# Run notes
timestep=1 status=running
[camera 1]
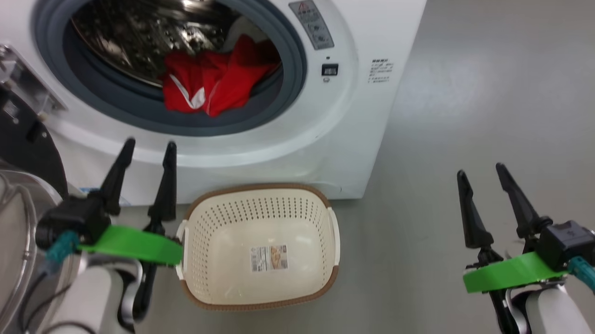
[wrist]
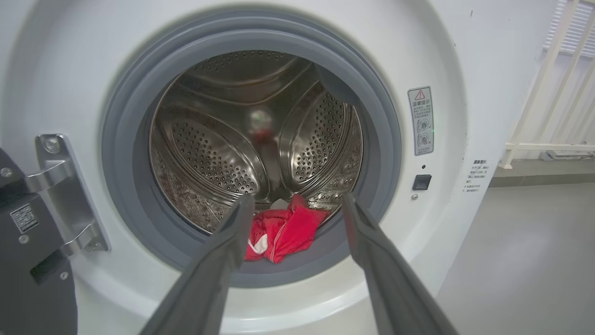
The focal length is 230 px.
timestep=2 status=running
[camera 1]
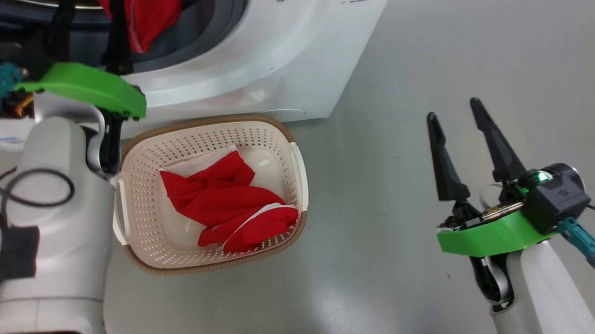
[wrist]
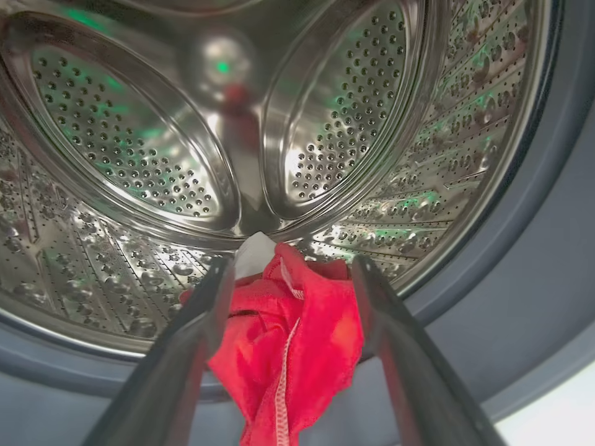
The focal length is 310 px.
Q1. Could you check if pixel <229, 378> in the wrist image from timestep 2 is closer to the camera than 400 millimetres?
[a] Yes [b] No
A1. [a] Yes

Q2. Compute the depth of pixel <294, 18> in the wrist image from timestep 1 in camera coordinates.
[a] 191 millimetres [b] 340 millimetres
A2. [a] 191 millimetres

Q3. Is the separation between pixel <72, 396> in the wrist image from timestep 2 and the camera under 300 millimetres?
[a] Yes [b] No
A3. [a] Yes

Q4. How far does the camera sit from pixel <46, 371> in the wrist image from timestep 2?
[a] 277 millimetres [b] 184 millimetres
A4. [b] 184 millimetres

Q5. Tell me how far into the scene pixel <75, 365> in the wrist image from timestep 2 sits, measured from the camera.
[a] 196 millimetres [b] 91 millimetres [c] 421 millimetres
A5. [a] 196 millimetres

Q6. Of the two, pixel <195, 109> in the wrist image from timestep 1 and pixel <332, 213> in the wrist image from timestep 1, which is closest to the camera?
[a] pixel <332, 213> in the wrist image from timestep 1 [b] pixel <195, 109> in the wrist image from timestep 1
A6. [a] pixel <332, 213> in the wrist image from timestep 1

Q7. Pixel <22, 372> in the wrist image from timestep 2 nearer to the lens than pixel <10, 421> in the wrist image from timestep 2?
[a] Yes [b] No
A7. [b] No

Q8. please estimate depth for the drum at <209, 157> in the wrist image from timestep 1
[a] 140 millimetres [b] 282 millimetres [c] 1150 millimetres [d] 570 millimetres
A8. [d] 570 millimetres

